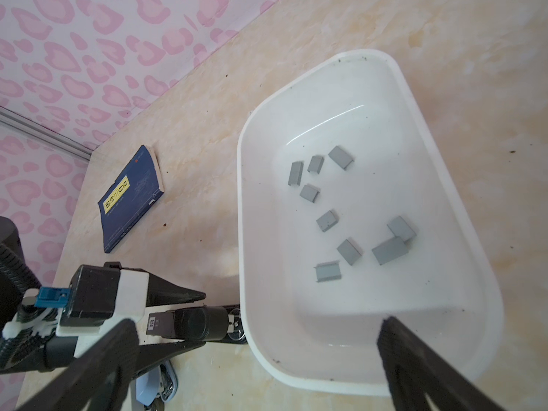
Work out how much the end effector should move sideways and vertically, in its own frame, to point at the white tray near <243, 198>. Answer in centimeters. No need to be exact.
1 cm to the left; 3 cm down.
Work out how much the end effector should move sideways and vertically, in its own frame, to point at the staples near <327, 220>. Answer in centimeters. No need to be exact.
7 cm to the right; 5 cm down.
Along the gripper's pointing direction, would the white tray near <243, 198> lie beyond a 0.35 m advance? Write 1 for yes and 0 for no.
0
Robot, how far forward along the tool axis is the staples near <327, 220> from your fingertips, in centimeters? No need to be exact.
15 cm.
